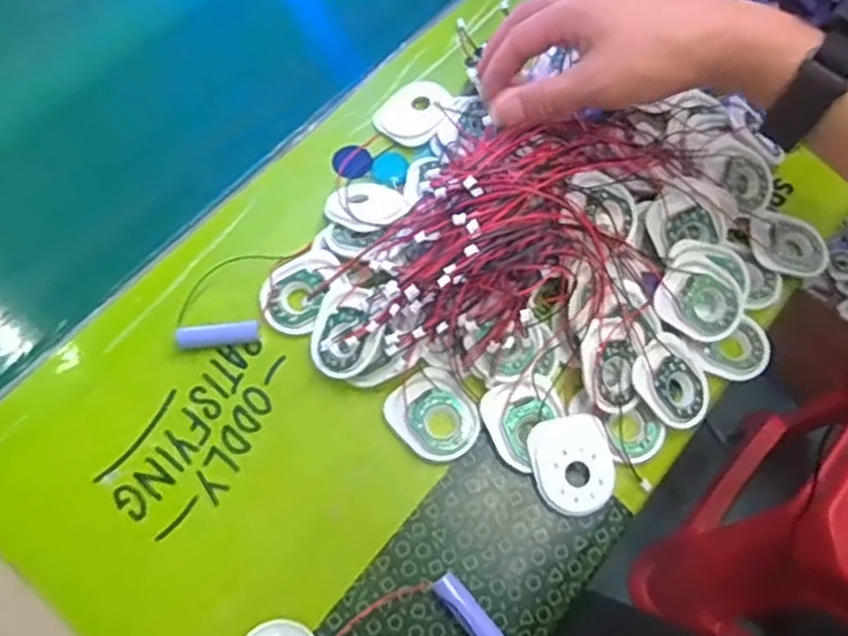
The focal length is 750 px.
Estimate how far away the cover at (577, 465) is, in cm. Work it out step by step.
Endpoints: (571, 414), (571, 517)
Actual size ≈ 6.2 cm
Size in pixels = 517 - 414 = 103 px
Depth = focal length × actual size / size in pixels = 750 × 6.2 / 103 = 45.1 cm
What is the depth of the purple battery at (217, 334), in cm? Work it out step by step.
Endpoints: (174, 340), (260, 332)
Actual size ≈ 5.5 cm
Size in pixels = √((260 - 174)² + (340 - 332)²) = 86 px
Depth = focal length × actual size / size in pixels = 750 × 5.5 / 86 = 48.0 cm
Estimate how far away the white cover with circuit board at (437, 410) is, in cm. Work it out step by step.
Endpoints: (404, 381), (467, 453)
Actual size ≈ 5.9 cm
Size in pixels = √((467 - 404)² + (453 - 381)²) = 96 px
Depth = focal length × actual size / size in pixels = 750 × 5.9 / 96 = 46.1 cm
